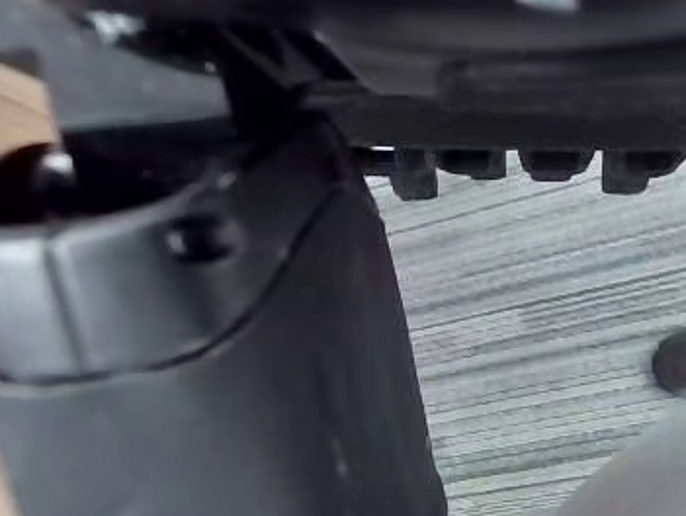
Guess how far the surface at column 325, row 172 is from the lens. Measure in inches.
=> 2.5 inches
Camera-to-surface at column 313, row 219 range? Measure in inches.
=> 2.4 inches
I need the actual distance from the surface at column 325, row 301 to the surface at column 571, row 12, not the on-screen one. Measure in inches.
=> 1.4 inches
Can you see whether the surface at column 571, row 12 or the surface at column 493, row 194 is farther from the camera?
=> the surface at column 493, row 194
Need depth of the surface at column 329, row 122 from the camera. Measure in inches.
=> 2.7 inches
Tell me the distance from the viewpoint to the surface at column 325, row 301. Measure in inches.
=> 2.4 inches
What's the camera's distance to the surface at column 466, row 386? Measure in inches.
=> 23.8 inches
